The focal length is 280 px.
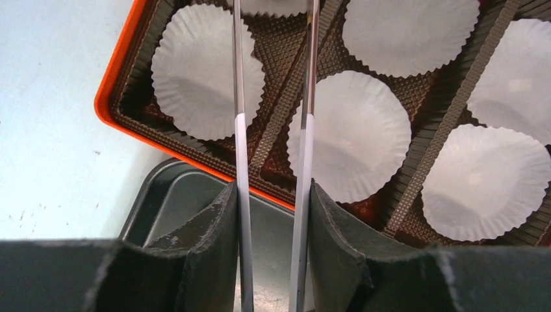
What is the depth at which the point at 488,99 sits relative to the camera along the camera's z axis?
0.220m

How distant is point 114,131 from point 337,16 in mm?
198

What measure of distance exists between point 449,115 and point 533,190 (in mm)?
99

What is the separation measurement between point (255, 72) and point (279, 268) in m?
0.165

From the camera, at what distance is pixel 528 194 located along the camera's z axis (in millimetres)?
211

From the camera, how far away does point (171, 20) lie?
0.641 feet

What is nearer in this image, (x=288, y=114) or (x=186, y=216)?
(x=288, y=114)

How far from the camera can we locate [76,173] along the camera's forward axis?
23.5 centimetres

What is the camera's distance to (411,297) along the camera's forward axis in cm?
4.1

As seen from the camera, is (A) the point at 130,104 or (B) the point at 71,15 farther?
(B) the point at 71,15

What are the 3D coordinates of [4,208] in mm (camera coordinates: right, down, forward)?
(-235, 45, 239)

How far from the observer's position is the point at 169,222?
9.43 inches

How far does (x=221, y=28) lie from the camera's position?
199 mm

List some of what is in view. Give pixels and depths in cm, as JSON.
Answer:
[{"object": "orange box", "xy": [111, 95], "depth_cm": 17.6}]

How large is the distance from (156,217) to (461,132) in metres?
0.257

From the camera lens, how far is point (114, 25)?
8.64 inches

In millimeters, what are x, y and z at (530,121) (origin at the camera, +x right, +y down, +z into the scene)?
(197, -27, 216)

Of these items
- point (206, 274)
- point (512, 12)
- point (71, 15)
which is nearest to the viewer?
point (206, 274)
